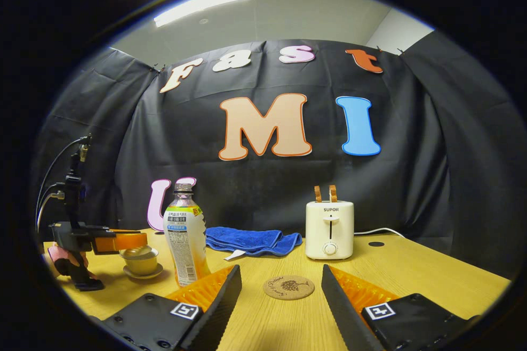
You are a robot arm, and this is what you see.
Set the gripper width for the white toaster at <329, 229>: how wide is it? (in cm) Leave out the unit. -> 13.9
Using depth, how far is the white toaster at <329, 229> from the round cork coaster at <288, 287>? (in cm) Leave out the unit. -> 21.8
